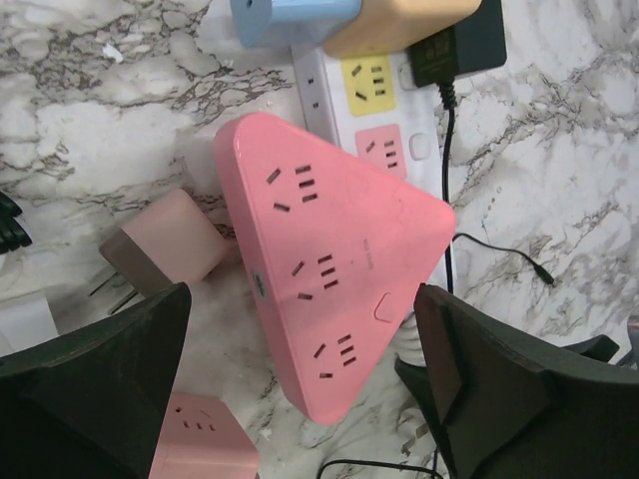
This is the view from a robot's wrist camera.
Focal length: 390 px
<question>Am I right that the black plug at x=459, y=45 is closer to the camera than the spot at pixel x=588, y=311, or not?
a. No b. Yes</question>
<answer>b</answer>
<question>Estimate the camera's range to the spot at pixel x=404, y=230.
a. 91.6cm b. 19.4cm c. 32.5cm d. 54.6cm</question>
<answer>b</answer>
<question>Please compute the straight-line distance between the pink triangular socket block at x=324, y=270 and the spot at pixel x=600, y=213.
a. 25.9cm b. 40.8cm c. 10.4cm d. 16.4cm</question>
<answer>b</answer>
